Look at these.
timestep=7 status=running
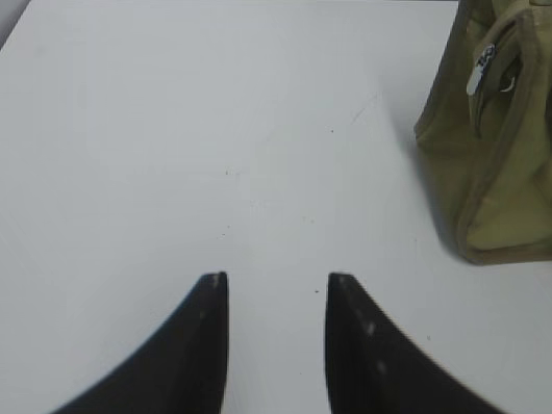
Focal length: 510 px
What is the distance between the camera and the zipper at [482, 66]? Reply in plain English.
The depth of the zipper at [482, 66] is 14.3 inches.
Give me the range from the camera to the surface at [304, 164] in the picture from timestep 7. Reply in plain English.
In camera coordinates, the surface at [304, 164] in the picture from timestep 7 has a depth of 18.8 inches.
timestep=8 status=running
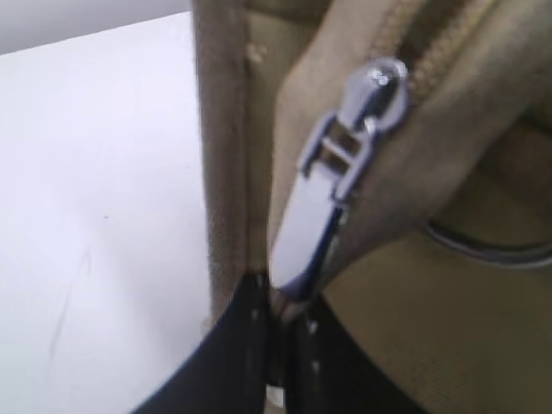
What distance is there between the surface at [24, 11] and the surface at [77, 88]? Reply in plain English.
Going straight from the surface at [24, 11] to the surface at [77, 88] covers 4.0 inches.
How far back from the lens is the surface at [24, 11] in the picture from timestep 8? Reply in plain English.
The surface at [24, 11] in the picture from timestep 8 lies at roughly 14.8 inches from the camera.
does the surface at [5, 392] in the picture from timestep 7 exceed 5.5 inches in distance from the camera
Yep.
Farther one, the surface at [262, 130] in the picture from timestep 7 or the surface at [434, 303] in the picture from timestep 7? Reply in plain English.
When the surface at [262, 130] in the picture from timestep 7 and the surface at [434, 303] in the picture from timestep 7 are compared by camera distance, the farther is the surface at [262, 130] in the picture from timestep 7.
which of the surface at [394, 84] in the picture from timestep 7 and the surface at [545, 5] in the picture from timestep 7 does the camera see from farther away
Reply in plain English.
Seen from the camera, of the surface at [394, 84] in the picture from timestep 7 and the surface at [545, 5] in the picture from timestep 7 the further one is the surface at [394, 84] in the picture from timestep 7.
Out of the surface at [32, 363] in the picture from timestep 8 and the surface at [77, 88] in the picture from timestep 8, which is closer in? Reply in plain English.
Between the surface at [32, 363] in the picture from timestep 8 and the surface at [77, 88] in the picture from timestep 8, the one more in the foreground is the surface at [32, 363] in the picture from timestep 8.
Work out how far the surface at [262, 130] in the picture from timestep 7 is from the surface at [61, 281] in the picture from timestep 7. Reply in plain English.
Straight-line distance, the surface at [262, 130] in the picture from timestep 7 to the surface at [61, 281] in the picture from timestep 7: 9.1 inches.
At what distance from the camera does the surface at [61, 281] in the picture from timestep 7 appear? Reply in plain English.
The surface at [61, 281] in the picture from timestep 7 sits 15.5 inches from the camera.
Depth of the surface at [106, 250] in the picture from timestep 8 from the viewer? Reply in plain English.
The camera sees the surface at [106, 250] in the picture from timestep 8 at a depth of 9.6 inches.
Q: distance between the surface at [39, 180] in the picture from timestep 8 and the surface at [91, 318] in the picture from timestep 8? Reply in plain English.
The straight-line distance between the surface at [39, 180] in the picture from timestep 8 and the surface at [91, 318] in the picture from timestep 8 is 3.7 inches.
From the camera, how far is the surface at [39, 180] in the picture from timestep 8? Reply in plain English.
The depth of the surface at [39, 180] in the picture from timestep 8 is 10.7 inches.
